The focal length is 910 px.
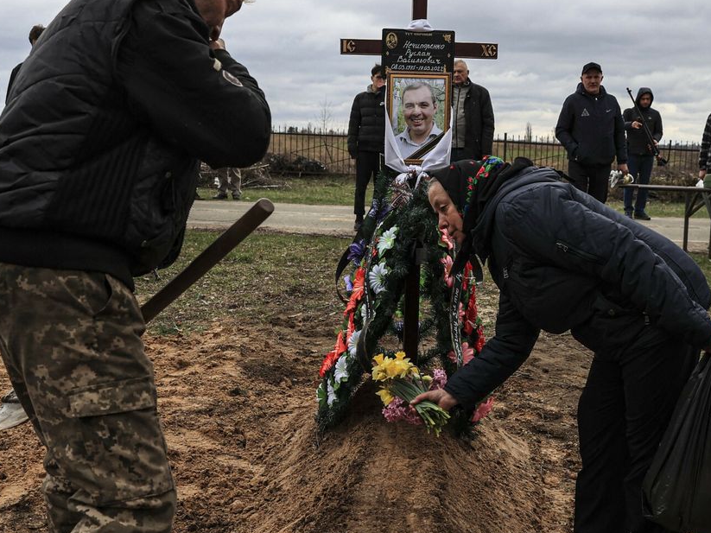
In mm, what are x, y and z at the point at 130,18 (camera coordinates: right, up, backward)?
(-529, 585, -2187)

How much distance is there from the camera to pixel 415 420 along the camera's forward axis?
3943 millimetres

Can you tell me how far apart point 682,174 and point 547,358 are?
1933 cm

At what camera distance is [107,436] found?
2.26m

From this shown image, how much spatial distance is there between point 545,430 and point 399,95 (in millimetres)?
1986

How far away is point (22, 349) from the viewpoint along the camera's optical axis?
229cm

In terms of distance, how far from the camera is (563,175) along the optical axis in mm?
3289

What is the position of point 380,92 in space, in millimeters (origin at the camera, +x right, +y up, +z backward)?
(290, 2002, -10519)

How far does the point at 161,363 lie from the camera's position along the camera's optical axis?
233 inches

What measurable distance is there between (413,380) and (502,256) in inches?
34.6

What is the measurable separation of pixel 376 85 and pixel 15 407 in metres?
7.65

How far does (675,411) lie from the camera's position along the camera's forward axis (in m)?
3.01

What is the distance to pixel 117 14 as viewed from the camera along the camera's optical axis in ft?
7.23

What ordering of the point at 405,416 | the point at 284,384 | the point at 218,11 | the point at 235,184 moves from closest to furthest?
the point at 218,11, the point at 405,416, the point at 284,384, the point at 235,184

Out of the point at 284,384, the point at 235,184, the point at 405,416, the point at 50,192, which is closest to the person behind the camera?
the point at 50,192

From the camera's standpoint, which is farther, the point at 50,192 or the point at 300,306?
the point at 300,306

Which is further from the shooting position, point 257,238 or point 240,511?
point 257,238

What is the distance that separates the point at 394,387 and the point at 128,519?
5.50ft

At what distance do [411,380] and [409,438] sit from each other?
0.96 ft

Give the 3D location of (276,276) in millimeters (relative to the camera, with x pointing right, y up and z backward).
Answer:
(-772, -101, -8948)

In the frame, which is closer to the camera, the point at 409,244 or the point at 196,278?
the point at 196,278

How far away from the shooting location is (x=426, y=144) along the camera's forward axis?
15.3 ft

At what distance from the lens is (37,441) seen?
463 centimetres
